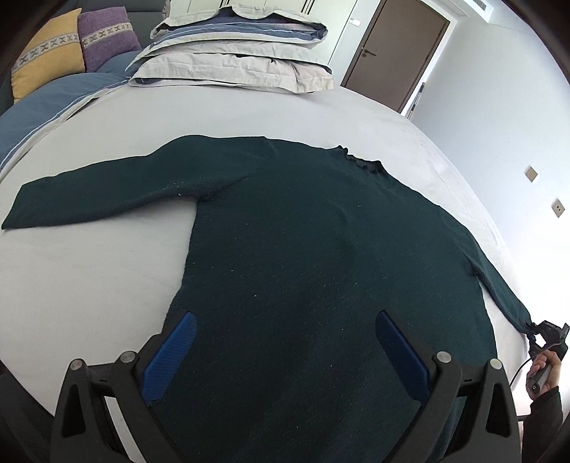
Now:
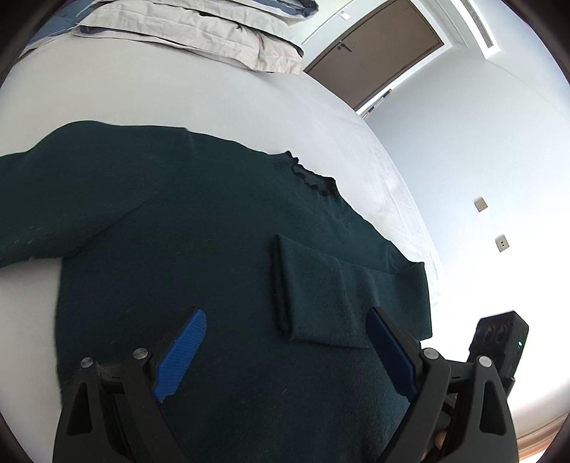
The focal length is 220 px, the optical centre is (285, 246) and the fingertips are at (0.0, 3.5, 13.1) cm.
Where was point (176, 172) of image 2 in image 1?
[267, 160]
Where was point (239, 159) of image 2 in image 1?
[305, 152]
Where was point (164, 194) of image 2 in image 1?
[261, 171]
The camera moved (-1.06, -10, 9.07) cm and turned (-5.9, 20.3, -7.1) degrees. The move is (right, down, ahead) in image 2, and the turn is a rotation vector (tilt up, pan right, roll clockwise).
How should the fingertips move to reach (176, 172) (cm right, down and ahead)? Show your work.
Match in image 1: (267, 160)
Lens distortion: large, but it has little effect on this depth
With the camera's turn undone = (267, 160) rotated by (5.9, -20.3, 7.1) degrees = (194, 116)
Parallax in y = 116 - 172 = -56 px
Pixels from centre = 116 - 246 = -130 px
Depth = (focal length * move down - pixels from centre * move ahead) / parallax = (220 * (-10) - (-130) * 9.07) / (-56) = (-2200 - (-1179.1)) / (-56) = -1020.9 / (-56) = 18.2 cm
Right of the camera ~ -10.3 cm
Down from the camera ~ -7.0 cm
Offset = (right, down, depth) - fingertips = (-10.3, -7.0, 18.2) - (0.0, 3.5, 13.1) = (-10.3, -10.5, 5.1) cm
Between the fingers? no
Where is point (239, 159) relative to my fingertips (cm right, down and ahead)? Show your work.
Match in image 1: (305, 152)
Lens distortion: too large to triangulate
Estimated depth ~ 24.9 cm
Right of the camera ~ -5.6 cm
Down from the camera ~ -10.6 cm
Offset = (right, down, depth) - fingertips = (-5.6, -10.6, 24.9) - (0.0, 3.5, 13.1) = (-5.6, -14.1, 11.8) cm
Between the fingers? no
